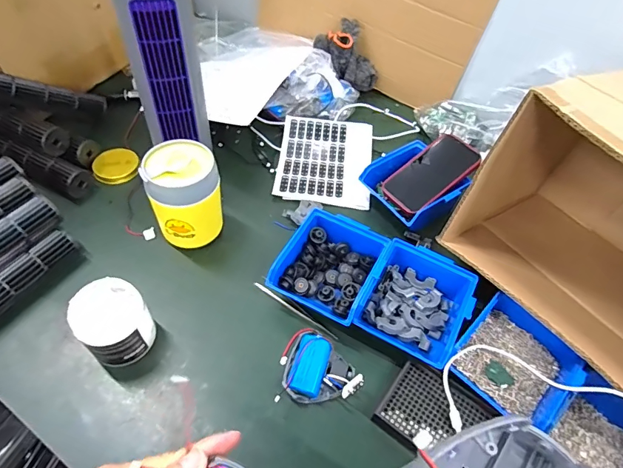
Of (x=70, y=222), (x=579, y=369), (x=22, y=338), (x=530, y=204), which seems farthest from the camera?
(x=530, y=204)

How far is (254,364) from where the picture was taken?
500 mm

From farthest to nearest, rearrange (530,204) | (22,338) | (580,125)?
1. (530,204)
2. (22,338)
3. (580,125)

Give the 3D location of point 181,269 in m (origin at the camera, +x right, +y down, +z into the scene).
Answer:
(-0.180, 0.050, 0.572)

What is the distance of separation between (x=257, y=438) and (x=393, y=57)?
0.724 metres

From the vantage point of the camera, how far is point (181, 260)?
581mm

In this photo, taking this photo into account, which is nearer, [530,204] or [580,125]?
[580,125]

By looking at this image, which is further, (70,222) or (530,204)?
(530,204)

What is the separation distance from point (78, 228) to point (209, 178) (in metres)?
0.234

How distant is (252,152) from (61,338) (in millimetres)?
406

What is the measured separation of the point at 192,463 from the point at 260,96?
564 mm

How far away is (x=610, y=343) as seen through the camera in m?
0.520

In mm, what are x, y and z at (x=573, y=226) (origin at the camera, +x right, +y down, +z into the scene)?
(425, -11, 672)

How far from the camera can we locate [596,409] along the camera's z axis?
486mm

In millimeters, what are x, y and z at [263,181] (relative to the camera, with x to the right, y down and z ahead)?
(-80, -87, 686)

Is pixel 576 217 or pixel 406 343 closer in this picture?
pixel 406 343

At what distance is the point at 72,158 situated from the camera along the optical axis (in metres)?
0.661

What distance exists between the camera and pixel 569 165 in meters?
0.660

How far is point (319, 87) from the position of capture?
30.32 inches

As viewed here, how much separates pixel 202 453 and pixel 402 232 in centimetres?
43.8

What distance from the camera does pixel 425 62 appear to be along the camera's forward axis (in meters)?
0.790

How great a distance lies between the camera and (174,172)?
0.502m

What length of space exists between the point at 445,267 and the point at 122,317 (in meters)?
0.403
